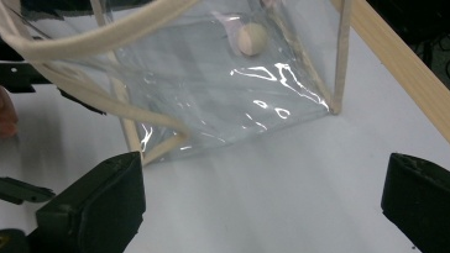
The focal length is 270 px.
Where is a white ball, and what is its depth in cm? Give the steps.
Position in the image: (252, 37)
Opposite edges: (237, 39), (266, 39)
Apparent size = 266 − 237 = 29 px
Real size ≈ 4.1 cm
Depth = focal length × real size ÷ apparent size = 270 × 4.1 ÷ 29 = 38.2 cm
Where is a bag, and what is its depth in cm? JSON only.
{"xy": [213, 70], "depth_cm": 34.7}
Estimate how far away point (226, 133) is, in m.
0.30
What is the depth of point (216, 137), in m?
0.30
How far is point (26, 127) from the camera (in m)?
0.28
